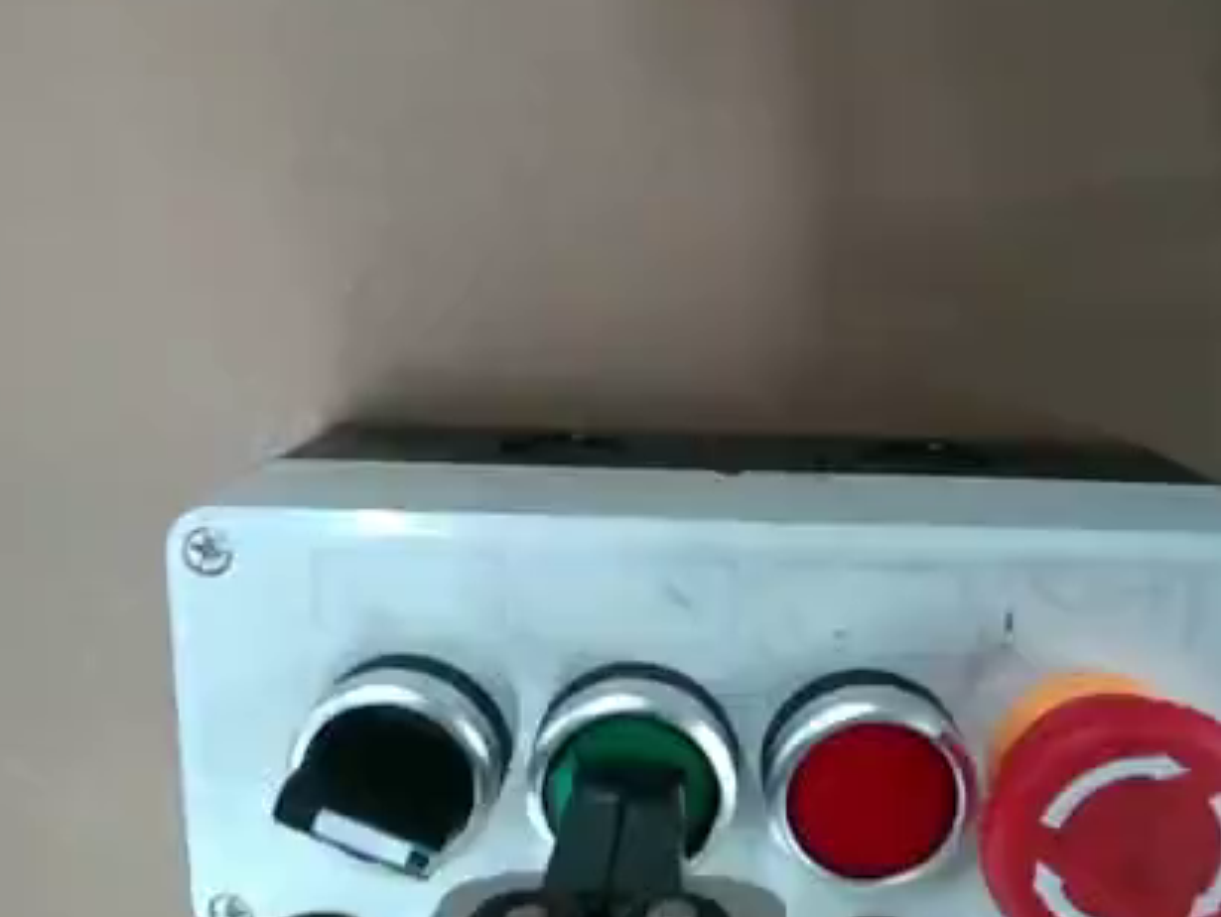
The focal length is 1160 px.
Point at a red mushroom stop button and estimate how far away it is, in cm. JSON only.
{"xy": [1130, 820], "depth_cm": 14.9}
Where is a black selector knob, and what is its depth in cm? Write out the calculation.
Position in the image: (403, 748)
Edge pixels: (357, 854), (443, 664)
Span in pixels = √((443 - 357)² + (854 - 664)²) = 209 px
Real span ≈ 2.8 cm
Depth = focal length × real span / span in pixels = 1160 × 2.8 / 209 = 15.5 cm
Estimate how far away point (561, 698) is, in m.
0.16
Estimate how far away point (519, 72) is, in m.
0.21
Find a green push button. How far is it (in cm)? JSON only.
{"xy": [620, 739], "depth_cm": 15.9}
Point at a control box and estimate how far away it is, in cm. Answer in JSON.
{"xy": [993, 695], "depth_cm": 16.6}
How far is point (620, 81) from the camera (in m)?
0.21
